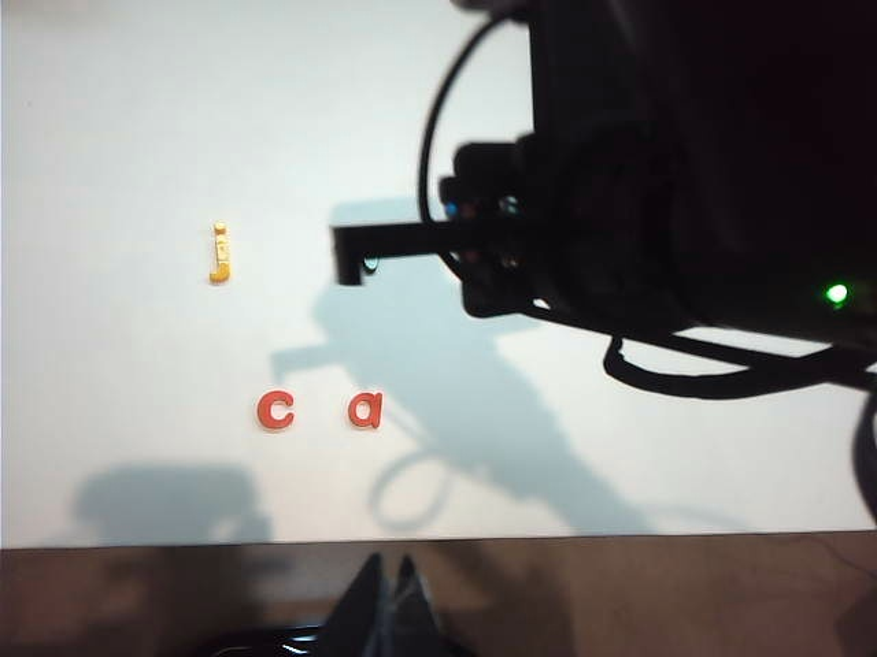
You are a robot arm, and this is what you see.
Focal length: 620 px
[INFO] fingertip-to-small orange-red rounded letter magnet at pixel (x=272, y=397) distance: 32 cm
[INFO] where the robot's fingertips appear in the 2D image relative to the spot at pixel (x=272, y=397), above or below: below
